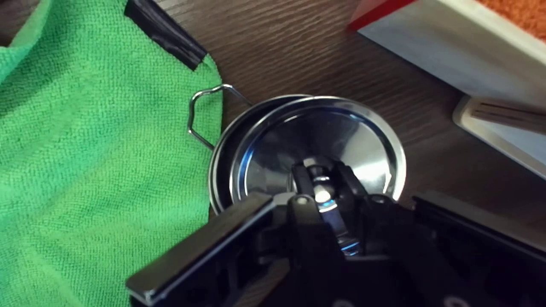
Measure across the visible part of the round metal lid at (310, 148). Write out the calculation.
Real span ≈ 9.1 cm
Endpoints: (237, 149), (401, 147)
Apparent span = √((401 − 237)² + (149 − 147)²) = 164 px
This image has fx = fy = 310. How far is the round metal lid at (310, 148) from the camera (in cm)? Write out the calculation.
Depth = focal length × real span / apparent span = 310 × 9.1 / 164 = 17.2 cm
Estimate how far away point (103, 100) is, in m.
0.183
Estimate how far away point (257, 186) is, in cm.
17.8
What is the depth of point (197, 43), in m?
0.181
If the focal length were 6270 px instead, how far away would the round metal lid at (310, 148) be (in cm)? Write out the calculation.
Depth = focal length × real span / apparent span = 6270 × 9.1 / 164 = 347.9 cm
